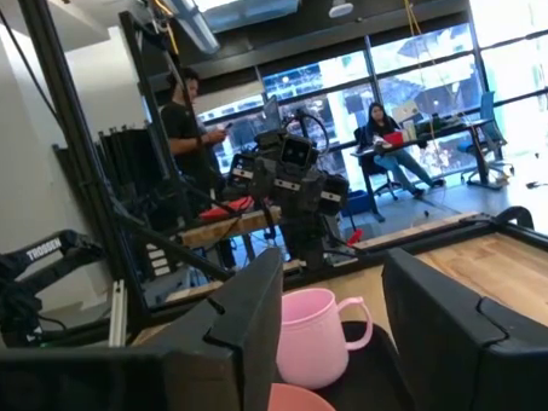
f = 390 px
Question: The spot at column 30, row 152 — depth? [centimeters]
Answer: About 350 cm.

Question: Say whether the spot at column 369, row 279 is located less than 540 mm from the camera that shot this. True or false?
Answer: False

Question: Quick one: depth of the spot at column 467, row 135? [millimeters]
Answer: Close to 4328 mm.

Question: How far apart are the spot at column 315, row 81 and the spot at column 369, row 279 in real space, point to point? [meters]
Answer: Straight line: 4.15 m.

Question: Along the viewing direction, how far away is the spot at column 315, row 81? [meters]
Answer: 4.53 m or so.

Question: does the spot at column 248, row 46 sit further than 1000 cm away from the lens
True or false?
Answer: False

